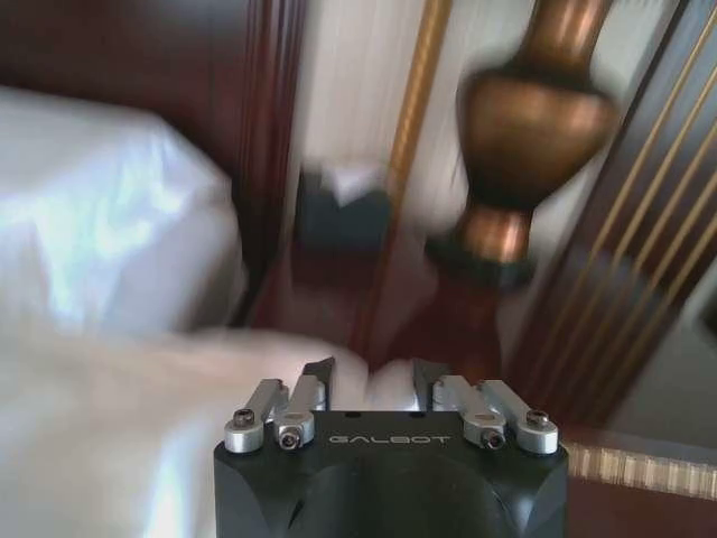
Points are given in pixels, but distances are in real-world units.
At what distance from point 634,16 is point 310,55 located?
498 millimetres

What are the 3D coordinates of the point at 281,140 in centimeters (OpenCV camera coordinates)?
(-12.7, -23.2, 77.4)

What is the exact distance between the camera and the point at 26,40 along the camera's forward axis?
69.8 centimetres

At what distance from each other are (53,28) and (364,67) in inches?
19.45

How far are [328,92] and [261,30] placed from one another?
0.452 ft

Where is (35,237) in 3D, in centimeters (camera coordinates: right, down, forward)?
(-31.6, -3.5, 43.1)

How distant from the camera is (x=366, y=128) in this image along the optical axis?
763 mm

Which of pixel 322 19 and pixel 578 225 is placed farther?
pixel 578 225

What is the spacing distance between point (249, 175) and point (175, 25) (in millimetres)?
260

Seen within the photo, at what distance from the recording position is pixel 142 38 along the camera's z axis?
2.271 feet

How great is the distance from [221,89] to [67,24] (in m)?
0.24

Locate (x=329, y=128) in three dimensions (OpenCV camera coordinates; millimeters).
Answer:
(-42, -252, 767)

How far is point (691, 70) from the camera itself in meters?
0.70

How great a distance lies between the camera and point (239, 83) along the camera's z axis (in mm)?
722

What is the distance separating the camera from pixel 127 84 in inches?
28.93

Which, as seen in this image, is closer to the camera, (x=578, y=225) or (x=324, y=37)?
(x=324, y=37)

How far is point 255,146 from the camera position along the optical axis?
774 millimetres

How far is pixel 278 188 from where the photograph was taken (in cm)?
82.5

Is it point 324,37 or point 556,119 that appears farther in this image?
point 324,37

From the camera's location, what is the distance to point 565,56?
19.33 inches

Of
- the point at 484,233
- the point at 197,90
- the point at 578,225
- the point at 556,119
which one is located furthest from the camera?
the point at 578,225

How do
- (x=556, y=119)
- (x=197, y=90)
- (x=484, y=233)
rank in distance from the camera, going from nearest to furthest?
(x=556, y=119) → (x=484, y=233) → (x=197, y=90)

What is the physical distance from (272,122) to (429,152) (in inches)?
11.02
